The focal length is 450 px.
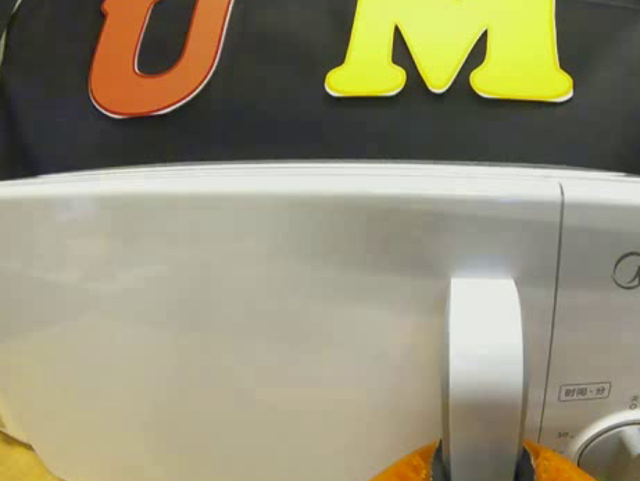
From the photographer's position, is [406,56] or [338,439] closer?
[338,439]

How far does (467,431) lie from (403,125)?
514 millimetres

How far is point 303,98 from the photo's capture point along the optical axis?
0.59m

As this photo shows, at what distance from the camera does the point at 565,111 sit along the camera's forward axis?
0.49 meters

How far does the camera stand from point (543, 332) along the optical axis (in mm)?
113

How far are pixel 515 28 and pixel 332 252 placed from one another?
22.00 inches

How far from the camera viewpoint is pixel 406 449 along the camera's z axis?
13.5 cm

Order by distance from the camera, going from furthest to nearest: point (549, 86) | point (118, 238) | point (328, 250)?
1. point (549, 86)
2. point (118, 238)
3. point (328, 250)

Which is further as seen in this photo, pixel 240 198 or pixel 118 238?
pixel 118 238

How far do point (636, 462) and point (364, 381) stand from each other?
0.10 m

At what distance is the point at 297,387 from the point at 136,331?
0.230 ft

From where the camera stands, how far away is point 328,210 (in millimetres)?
126

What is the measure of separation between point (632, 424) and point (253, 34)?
0.67 m

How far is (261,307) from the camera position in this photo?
140 mm

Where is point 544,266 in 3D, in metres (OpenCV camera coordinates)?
(0.061, 0.008, 0.109)

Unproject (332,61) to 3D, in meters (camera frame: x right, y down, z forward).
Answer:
(-0.001, -0.275, 0.573)

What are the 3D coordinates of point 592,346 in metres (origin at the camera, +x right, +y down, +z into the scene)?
(0.078, 0.037, 0.109)

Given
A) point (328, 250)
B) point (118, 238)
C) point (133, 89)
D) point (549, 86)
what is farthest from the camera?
point (133, 89)

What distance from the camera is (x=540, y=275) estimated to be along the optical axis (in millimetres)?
110

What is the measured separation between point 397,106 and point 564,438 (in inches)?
20.45

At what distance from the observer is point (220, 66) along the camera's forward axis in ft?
2.00

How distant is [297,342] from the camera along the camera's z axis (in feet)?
0.45
